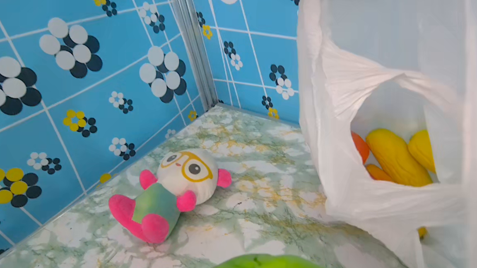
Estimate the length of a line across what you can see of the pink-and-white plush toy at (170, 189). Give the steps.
Real size: about 18.8 cm
Opposite edges: (126, 228), (211, 156)
Apparent size = sqrt((211 - 126)^2 + (228 - 156)^2) = 111 px
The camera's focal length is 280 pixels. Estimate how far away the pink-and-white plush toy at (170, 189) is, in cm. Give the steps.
Distance = focal length * real size / apparent size = 280 * 18.8 / 111 = 47.4 cm
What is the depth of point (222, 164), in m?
0.612
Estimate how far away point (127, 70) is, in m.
0.682
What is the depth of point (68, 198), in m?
0.661
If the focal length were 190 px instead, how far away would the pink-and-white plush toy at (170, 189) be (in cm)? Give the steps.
Distance = focal length * real size / apparent size = 190 * 18.8 / 111 = 32.2 cm
